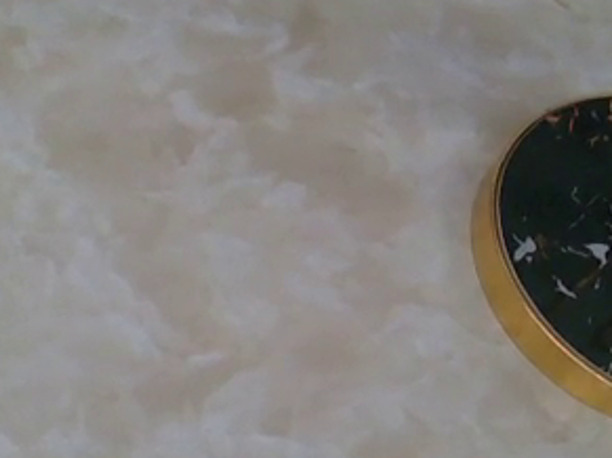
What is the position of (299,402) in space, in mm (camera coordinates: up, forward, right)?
(-67, 319, -3)

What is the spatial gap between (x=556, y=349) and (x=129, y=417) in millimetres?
166

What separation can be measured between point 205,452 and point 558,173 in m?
0.19

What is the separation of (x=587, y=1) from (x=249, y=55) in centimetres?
18.5

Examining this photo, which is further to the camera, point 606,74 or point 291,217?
point 606,74

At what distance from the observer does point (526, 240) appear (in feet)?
1.17

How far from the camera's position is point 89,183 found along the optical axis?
35.0 cm

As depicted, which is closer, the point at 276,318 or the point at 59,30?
the point at 276,318

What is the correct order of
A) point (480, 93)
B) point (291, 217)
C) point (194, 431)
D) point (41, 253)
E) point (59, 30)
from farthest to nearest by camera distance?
1. point (480, 93)
2. point (59, 30)
3. point (291, 217)
4. point (41, 253)
5. point (194, 431)

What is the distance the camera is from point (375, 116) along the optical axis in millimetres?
401

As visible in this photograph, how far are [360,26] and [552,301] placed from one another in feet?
0.56

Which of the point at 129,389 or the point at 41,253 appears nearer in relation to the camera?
the point at 129,389

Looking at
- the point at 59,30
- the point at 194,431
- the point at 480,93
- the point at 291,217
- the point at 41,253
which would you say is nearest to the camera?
the point at 194,431

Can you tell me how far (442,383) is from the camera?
0.34m

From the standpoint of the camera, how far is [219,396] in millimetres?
313

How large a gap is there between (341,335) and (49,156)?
14.7 centimetres

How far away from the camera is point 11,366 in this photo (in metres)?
0.30

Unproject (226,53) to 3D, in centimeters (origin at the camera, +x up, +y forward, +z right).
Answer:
(8.3, 40.4, -3.9)

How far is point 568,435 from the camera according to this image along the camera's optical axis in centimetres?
33.7

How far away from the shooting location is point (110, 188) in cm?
35.1

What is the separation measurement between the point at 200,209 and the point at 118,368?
0.267ft

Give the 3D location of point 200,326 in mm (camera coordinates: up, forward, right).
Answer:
(-39, 326, -42)

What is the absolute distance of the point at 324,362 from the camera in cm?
33.0
